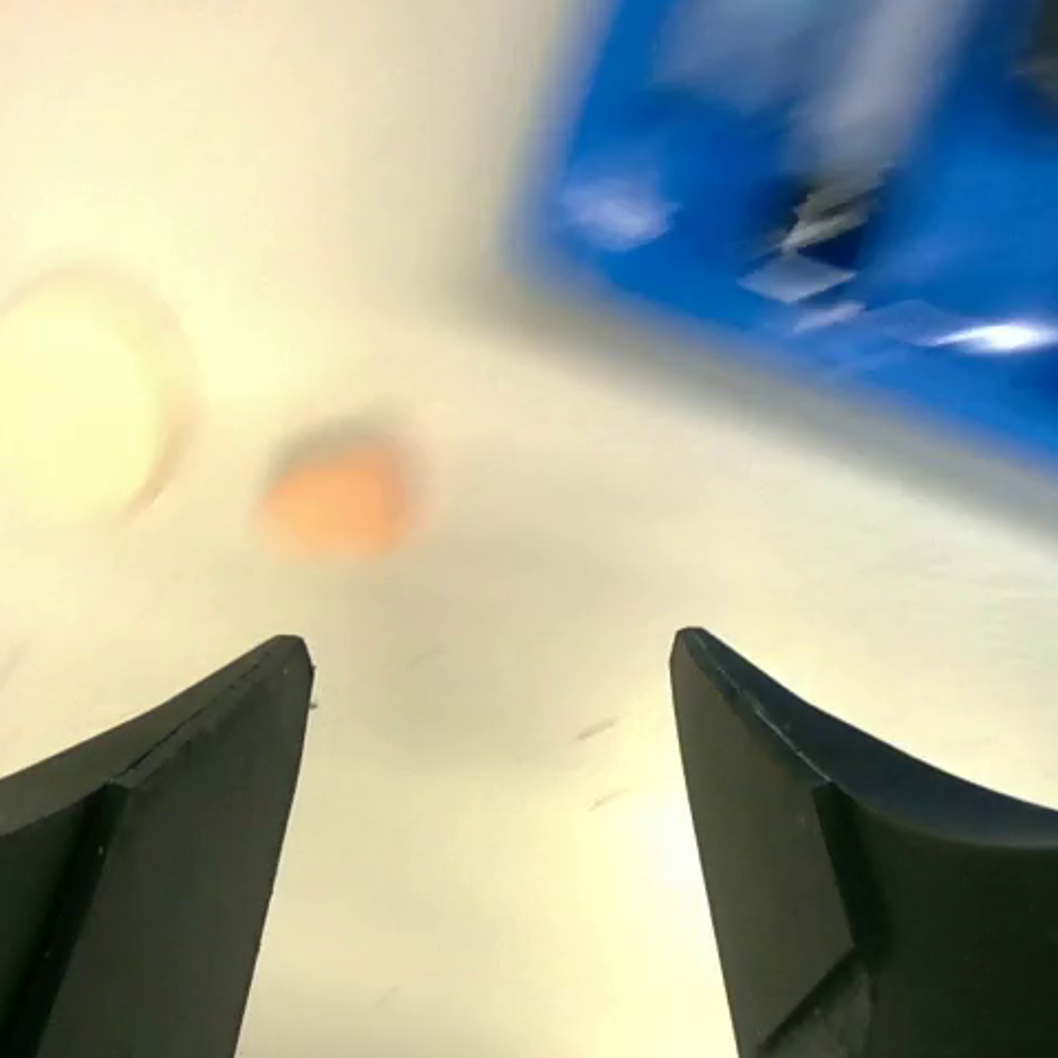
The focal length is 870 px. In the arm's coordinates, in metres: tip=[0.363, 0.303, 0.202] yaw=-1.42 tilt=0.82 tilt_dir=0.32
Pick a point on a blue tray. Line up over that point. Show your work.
Blue tray: at (869, 199)
Going straight down, the gripper lands at: (593, 554)
Gap right in the picture ≈ 0.089 m
Gap up in the picture ≈ 0.113 m
Picture right, in the arm's axes = (cos(yaw), sin(yaw)) = (cos(-1.42), sin(-1.42)) = (0.150, -0.989)
Picture up, in the arm's axes = (-sin(yaw), cos(yaw)) = (0.989, 0.150)
Move = gap right × picture right + gap up × picture up = 0.089 × (0.150, -0.989) + 0.113 × (0.989, 0.150) = (0.125, -0.071) m
Goal = tip + move = (0.363, 0.303) + (0.125, -0.071) = (0.488, 0.232) m
Distance to move = √(0.125² + (-0.071)²) = 0.144 m
Lined up before moving (within 0.02 m)? 0.144 ≥ 0.02, so no
